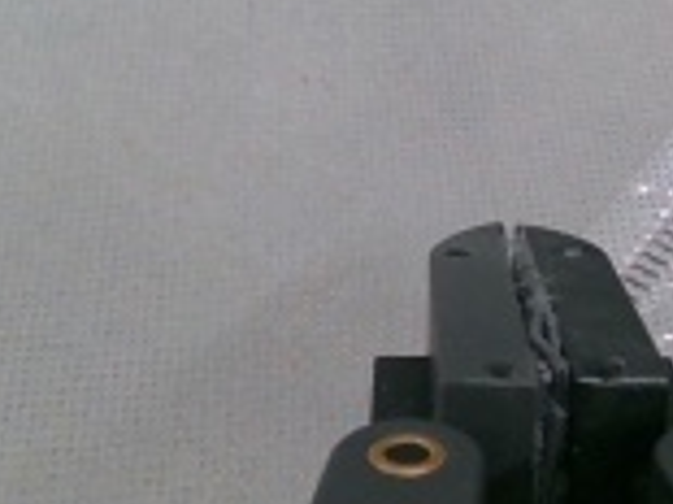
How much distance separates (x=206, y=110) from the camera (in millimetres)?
184

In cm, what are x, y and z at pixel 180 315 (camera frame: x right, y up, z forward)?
(-2.7, -1.1, 16.7)

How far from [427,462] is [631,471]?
19mm

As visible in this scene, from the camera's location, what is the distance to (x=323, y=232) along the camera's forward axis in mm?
173

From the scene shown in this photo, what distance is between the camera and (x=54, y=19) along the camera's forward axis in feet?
0.633

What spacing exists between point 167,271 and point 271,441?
37 mm

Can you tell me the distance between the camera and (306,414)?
158 millimetres

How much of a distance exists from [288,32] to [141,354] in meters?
0.070

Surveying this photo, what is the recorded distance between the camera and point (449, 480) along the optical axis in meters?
0.070

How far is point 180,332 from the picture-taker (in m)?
0.166

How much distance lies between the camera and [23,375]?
16.3cm

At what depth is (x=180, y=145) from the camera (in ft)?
0.594

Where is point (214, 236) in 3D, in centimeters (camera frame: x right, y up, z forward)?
(-2.1, 0.3, 17.3)

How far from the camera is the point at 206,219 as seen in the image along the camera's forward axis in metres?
0.175

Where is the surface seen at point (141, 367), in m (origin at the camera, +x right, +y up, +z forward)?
(-0.033, -0.020, 0.163)
